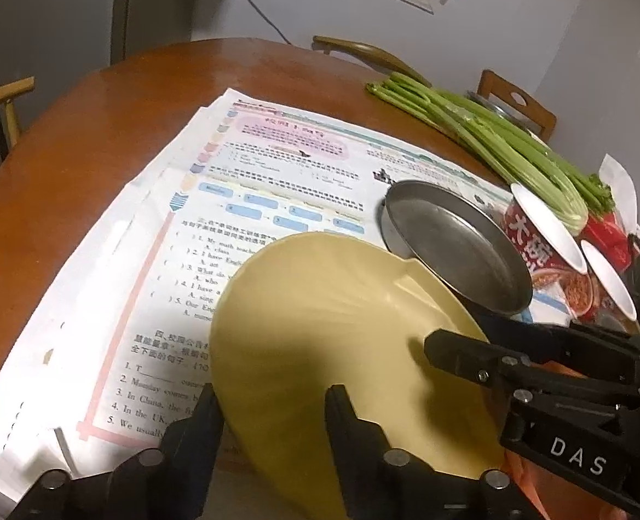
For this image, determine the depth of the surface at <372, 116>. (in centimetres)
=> Around 42 centimetres.
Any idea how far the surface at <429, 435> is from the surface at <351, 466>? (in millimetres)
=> Around 81 millimetres, point to point.
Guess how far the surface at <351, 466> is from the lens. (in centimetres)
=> It's 8 centimetres away.
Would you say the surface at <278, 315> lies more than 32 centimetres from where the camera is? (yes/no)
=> No
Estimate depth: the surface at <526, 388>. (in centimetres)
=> Approximately 10 centimetres.
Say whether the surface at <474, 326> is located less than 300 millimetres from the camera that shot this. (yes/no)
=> Yes
